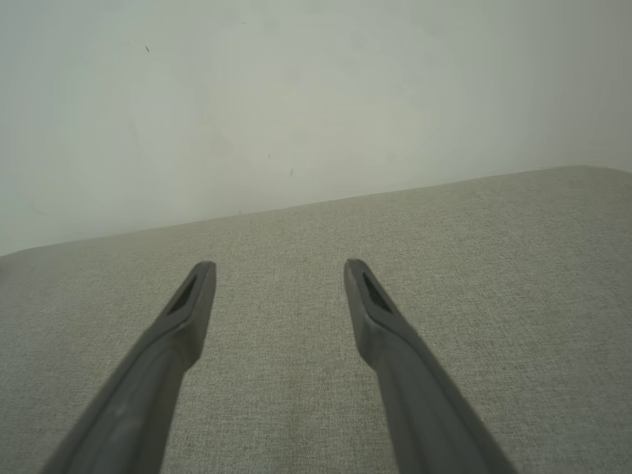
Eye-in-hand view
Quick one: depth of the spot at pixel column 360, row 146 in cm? 53.8cm
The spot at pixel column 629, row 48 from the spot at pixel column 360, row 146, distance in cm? 38.6cm
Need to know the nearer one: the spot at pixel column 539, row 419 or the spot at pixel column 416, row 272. the spot at pixel column 539, row 419
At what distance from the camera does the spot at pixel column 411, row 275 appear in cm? 27.7cm
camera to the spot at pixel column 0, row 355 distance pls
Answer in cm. 27.2cm
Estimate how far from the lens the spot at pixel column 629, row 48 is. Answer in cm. 44.9cm
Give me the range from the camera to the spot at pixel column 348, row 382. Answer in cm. 20.8cm
